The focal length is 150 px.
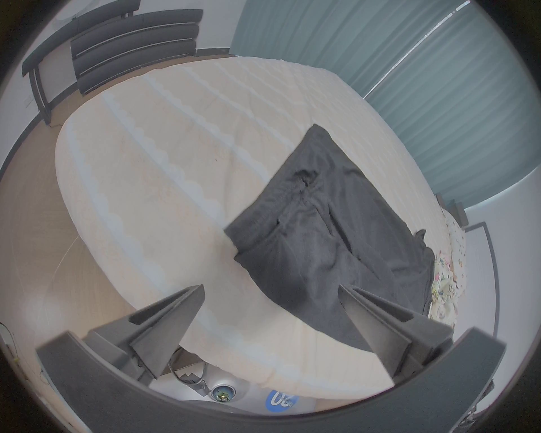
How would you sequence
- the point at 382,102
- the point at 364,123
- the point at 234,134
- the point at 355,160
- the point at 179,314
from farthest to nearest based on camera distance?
the point at 382,102 → the point at 364,123 → the point at 355,160 → the point at 234,134 → the point at 179,314

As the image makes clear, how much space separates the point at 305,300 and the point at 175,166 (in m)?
0.189

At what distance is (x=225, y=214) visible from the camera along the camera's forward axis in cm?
13.8

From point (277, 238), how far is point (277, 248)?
0.033 ft

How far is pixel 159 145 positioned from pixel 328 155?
0.784ft

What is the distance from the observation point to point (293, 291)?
12.5 centimetres

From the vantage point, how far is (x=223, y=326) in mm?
104

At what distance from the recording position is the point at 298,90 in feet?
1.047

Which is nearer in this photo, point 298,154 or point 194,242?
point 194,242

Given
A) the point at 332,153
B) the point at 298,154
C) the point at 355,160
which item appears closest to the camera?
the point at 298,154

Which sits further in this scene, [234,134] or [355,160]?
[355,160]

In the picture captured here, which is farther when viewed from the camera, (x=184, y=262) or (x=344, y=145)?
(x=344, y=145)

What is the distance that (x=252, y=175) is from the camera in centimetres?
16.6

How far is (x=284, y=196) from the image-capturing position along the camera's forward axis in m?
0.163

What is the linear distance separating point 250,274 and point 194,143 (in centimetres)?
15.7

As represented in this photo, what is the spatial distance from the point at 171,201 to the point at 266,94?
0.289 meters

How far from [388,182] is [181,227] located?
475 millimetres

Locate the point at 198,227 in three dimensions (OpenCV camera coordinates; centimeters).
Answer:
(-6.4, 1.0, 12.4)

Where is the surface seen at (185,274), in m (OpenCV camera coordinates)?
(-0.071, 0.048, 0.107)

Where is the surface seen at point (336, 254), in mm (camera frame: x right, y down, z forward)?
(80, 45, 163)

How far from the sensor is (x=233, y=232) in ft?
0.427

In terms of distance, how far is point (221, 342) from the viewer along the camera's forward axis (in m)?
0.100

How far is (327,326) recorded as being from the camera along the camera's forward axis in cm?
12.6
